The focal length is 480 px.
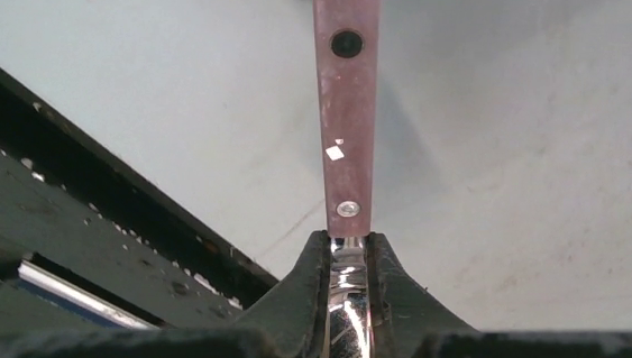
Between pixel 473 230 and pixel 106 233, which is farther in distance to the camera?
pixel 473 230

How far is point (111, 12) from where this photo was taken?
153 mm

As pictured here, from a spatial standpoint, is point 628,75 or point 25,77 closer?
point 25,77

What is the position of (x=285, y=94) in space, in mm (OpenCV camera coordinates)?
(-11, -31, 181)

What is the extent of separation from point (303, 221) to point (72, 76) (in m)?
0.11

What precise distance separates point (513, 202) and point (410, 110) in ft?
0.29

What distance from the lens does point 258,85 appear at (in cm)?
17.6

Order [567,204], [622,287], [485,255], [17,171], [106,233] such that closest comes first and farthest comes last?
[17,171] → [106,233] → [567,204] → [485,255] → [622,287]

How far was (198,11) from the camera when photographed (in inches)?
6.13

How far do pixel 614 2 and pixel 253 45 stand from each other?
0.430 ft

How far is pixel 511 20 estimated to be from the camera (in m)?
0.17

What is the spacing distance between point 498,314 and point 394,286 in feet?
0.86

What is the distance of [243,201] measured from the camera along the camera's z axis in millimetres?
217

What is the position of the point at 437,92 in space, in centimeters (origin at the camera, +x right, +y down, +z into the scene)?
(4.8, -3.4, 18.6)

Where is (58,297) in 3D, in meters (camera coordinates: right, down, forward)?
(-0.125, 0.058, 0.246)

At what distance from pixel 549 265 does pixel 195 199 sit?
21.4 centimetres

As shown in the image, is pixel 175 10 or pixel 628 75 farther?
pixel 628 75

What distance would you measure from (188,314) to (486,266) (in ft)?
0.57

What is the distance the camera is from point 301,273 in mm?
106

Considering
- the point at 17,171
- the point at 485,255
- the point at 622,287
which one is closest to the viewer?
the point at 17,171

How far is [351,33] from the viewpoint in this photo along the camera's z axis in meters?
0.09

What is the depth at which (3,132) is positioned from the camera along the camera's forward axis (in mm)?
180

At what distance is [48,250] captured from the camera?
222 millimetres
